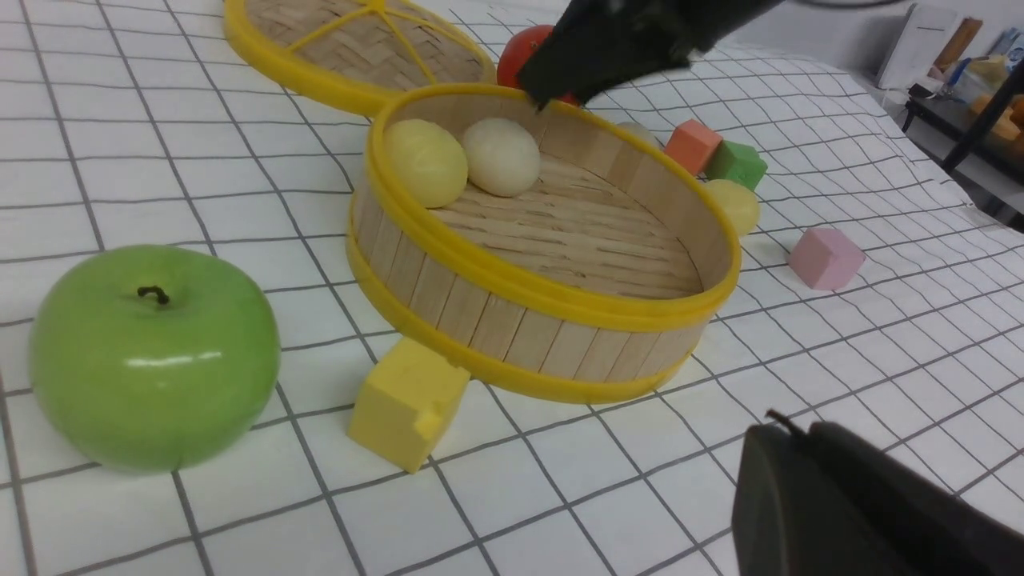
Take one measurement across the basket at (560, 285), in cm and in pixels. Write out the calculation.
Real size: about 18.8 cm
Edge pixels: (367, 160), (702, 331)
Size in the image = sqrt((702 - 367)^2 + (331 - 160)^2) = 376 px
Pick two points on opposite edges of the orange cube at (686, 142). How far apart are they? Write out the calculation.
Real size: about 3.8 cm
Edge pixels: (673, 134), (710, 157)
Size in the image = sqrt((710 - 673)^2 + (157 - 134)^2) = 44 px
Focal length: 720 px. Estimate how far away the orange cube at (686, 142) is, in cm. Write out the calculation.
Depth = focal length * real size / size in the image = 720 * 3.8 / 44 = 62.2 cm
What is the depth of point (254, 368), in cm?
24.6
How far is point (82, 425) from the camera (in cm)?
22.6
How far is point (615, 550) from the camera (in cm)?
30.3
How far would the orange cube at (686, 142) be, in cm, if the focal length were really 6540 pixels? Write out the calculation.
Depth = focal length * real size / size in the image = 6540 * 3.8 / 44 = 564.8 cm
